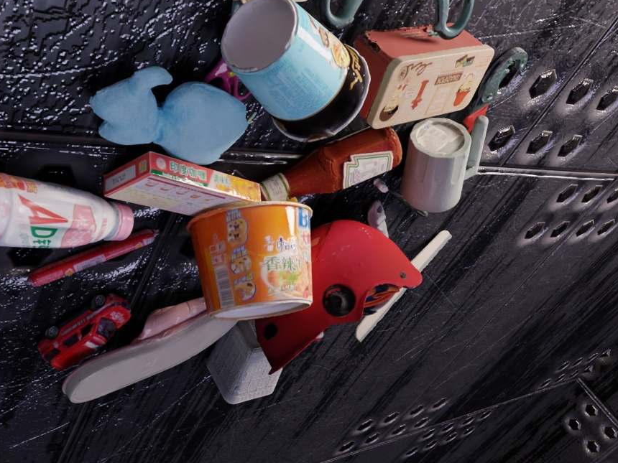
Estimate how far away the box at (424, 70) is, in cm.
74.1
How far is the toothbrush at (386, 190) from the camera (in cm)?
98.1
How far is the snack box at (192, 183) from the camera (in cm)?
70.2
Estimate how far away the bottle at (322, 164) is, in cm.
79.6
